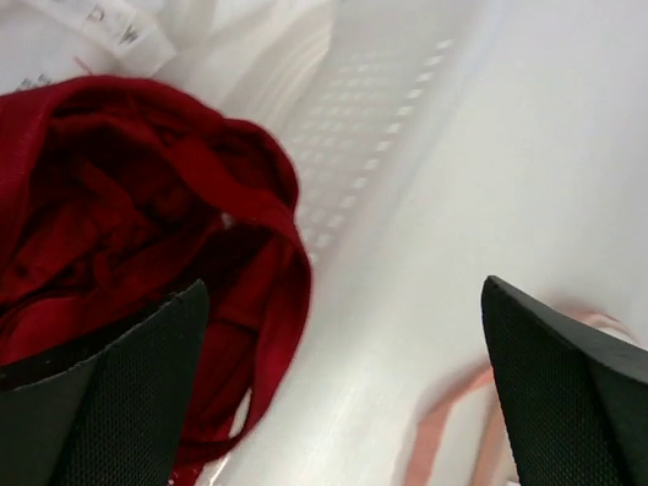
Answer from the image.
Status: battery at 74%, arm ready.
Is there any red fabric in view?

Yes, there is dark red fabric on the left side.

Need the closer of pixel [420, 364] and pixel [572, 160] to the camera.

Pixel [420, 364].

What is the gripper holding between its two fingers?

Nothing; the gripper's fingers are open with nothing held between them.

Camera-to-spot at [399, 91] range, in centimetres?

Roughly 33.4 cm.

The spot at [399, 91] and pixel [440, 326]: distance, in centimetres?

Roughly 17.3 cm.

Based on this photo, what's the distance between pixel [464, 260] and pixel [593, 48], in centimetres?

Roughly 23.7 cm.

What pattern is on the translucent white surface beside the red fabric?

Rows of small squarish marks

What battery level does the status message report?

74%

